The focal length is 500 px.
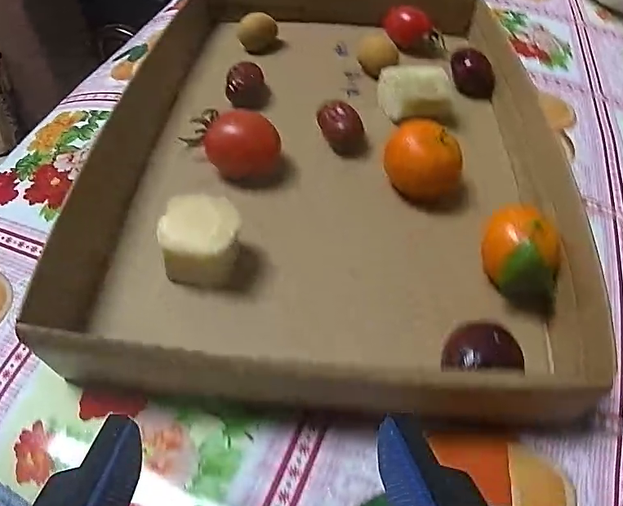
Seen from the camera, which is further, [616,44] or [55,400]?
[616,44]

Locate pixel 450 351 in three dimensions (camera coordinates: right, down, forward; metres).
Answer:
(0.048, 0.033, 0.167)

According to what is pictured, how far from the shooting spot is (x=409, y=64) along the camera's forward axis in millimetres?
310

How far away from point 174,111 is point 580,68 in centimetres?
29.5

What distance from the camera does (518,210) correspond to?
190 millimetres

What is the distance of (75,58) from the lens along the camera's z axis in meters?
1.285

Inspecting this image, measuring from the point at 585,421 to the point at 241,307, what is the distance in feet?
0.471

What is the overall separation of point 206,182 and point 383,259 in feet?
0.306

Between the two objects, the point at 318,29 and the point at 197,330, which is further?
the point at 318,29

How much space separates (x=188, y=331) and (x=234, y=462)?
0.181ft

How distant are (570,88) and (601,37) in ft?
0.380

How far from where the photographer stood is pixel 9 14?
107.1 cm

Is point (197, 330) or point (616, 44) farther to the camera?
point (616, 44)

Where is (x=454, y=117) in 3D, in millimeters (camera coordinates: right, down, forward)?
(82, -78, 273)

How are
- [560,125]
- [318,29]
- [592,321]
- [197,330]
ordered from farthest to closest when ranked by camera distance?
1. [318,29]
2. [560,125]
3. [197,330]
4. [592,321]

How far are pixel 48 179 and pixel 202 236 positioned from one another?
127 millimetres

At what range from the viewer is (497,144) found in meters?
0.260

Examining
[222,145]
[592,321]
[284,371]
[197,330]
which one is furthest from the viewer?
[222,145]

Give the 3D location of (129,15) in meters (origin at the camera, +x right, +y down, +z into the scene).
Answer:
(-0.481, -0.664, 1.212)

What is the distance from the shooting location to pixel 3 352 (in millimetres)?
181

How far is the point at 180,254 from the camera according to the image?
18.4cm

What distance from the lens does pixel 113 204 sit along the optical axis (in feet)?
0.712

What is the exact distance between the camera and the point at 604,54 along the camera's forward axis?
0.341 meters
